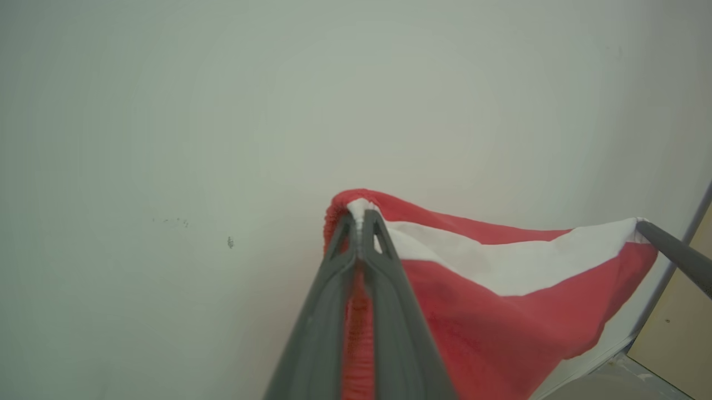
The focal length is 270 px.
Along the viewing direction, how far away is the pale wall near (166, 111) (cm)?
17.1
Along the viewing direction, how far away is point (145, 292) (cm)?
19.4
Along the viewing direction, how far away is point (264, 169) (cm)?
21.0
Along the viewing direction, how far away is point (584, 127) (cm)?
40.8
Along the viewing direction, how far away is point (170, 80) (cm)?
16.7
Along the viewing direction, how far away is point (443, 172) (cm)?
29.4
